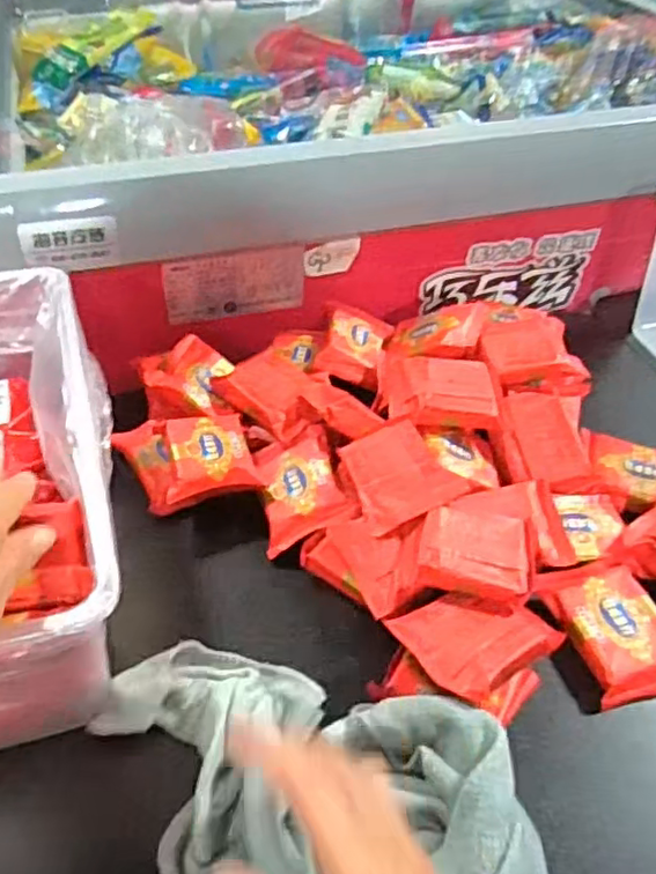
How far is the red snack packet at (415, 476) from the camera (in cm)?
46.6
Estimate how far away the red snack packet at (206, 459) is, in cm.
51.5
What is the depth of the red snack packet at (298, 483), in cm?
50.8
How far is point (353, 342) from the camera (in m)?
0.61
